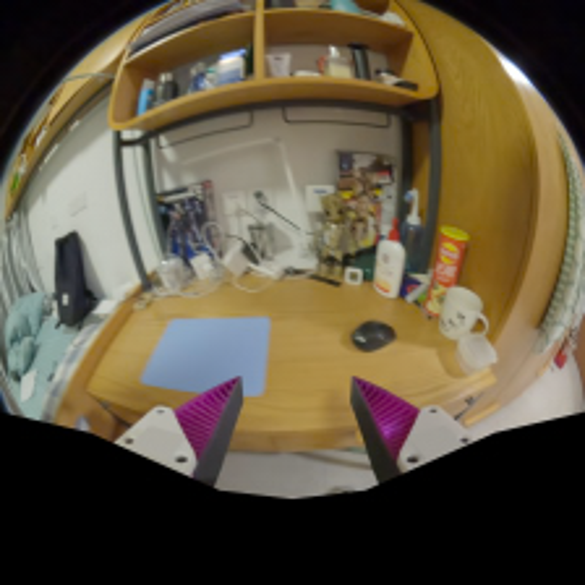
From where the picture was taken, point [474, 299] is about 39 cm away.
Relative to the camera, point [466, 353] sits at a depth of 33 cm.
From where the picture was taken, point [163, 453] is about 6 cm away.
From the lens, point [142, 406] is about 32 cm away.
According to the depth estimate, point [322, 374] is 39 cm from the camera.
